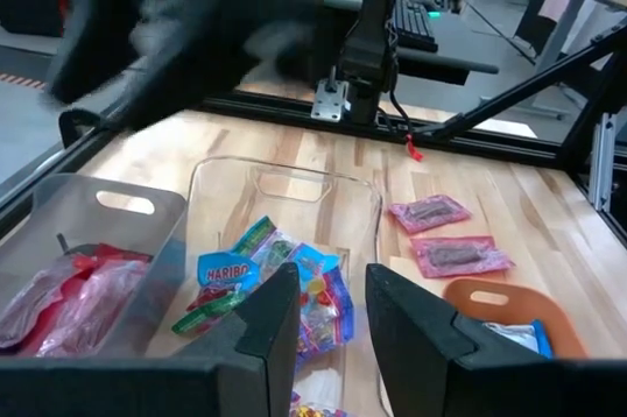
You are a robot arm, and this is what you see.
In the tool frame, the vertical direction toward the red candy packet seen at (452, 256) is down.
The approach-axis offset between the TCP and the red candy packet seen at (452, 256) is 11.5 inches.
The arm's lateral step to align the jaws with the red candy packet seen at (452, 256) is 6.5 inches right.
